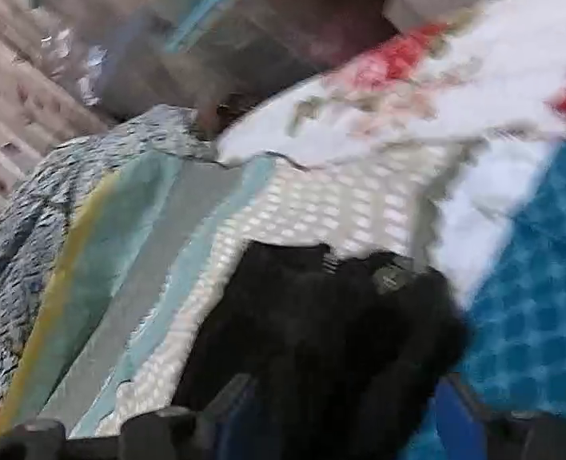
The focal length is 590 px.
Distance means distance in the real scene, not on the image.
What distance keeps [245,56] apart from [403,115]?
370mm

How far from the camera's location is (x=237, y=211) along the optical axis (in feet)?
1.719

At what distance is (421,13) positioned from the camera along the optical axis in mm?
513

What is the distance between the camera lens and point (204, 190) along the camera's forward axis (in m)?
0.685

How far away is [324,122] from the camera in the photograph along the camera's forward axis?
52.5 cm

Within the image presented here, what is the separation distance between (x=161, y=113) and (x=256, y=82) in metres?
0.212

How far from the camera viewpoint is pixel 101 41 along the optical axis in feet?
4.043

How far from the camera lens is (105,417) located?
487 millimetres

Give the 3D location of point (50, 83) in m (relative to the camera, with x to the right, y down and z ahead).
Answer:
(-0.598, -0.373, 1.414)

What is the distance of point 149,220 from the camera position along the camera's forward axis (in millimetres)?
770

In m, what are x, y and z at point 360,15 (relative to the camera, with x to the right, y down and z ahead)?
(0.081, -0.232, 0.611)

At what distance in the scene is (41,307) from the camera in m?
0.733

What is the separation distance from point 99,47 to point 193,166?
2.130ft

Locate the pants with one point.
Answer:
(326, 325)

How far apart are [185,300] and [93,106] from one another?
104.8 cm
